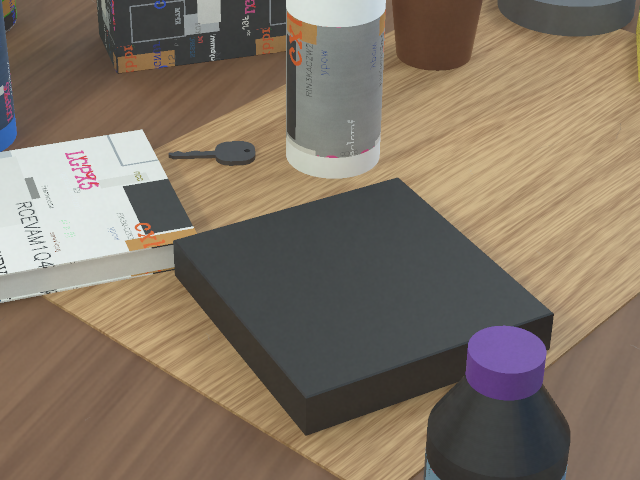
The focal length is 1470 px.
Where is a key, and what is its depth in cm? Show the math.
Position in the image: (223, 153)
Opposite edges: (169, 153), (254, 153)
Apparent size = 254 - 169 = 85 px
True size: about 5.4 cm
Depth = focal length * true size / apparent size = 1470 * 5.4 / 85 = 93.4 cm
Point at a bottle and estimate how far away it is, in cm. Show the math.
Position in the image: (498, 415)
Opposite edges: (437, 402), (554, 402)
Apparent size = 554 - 437 = 117 px
True size: about 4.6 cm
Depth = focal length * true size / apparent size = 1470 * 4.6 / 117 = 57.8 cm
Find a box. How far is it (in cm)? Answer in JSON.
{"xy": [352, 300], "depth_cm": 76.8}
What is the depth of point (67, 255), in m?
0.811
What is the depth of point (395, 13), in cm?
103.7
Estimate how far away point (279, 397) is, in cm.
73.2
